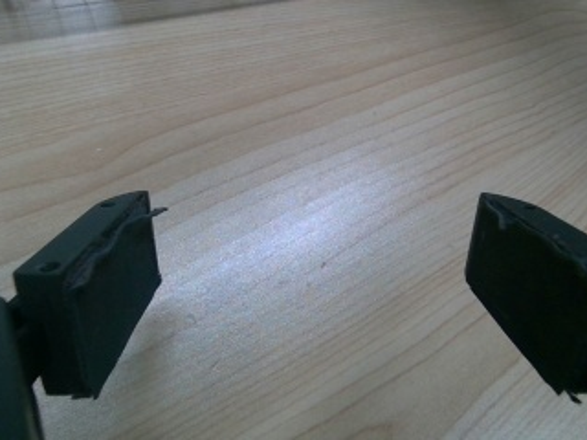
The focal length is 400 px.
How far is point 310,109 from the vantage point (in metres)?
0.181

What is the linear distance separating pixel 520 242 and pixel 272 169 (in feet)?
0.321

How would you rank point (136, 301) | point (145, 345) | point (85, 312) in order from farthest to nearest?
point (145, 345)
point (136, 301)
point (85, 312)

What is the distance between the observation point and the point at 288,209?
0.153 meters

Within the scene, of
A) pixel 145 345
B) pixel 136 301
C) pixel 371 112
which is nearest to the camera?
pixel 136 301

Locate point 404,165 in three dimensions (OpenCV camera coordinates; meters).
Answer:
(0.049, -0.024, 0.178)

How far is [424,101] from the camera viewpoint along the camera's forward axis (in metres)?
0.202

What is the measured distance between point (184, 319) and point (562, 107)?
9.30 inches

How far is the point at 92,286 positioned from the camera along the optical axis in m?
0.071

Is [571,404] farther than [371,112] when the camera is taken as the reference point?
No

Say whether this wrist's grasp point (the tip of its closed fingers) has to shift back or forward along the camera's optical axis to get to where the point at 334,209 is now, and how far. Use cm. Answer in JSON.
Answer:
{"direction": "forward", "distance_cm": 4.6}

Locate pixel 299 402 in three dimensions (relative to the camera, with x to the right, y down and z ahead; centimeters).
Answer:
(0.2, 5.6, 12.1)

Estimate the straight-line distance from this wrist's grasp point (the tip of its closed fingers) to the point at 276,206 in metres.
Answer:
0.044

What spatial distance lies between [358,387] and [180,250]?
0.243 feet

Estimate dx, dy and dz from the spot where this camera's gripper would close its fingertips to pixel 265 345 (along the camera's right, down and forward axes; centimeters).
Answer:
(-1.7, 3.8, 1.5)

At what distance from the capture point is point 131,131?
0.153m

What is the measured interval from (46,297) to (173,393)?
62 millimetres

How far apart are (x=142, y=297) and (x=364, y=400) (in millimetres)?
77

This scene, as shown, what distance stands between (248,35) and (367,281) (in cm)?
13.2

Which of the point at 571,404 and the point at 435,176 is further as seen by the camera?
the point at 435,176

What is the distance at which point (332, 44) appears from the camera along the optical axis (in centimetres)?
20.7

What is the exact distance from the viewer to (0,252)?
0.121 meters

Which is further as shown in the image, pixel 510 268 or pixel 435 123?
pixel 435 123

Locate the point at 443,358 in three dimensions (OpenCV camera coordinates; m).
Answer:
(0.052, 0.048, 0.139)

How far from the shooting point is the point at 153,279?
103 mm

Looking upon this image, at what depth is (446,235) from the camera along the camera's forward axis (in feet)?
0.542

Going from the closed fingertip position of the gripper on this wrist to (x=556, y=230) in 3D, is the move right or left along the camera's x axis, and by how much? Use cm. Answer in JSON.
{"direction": "right", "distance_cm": 4.4}
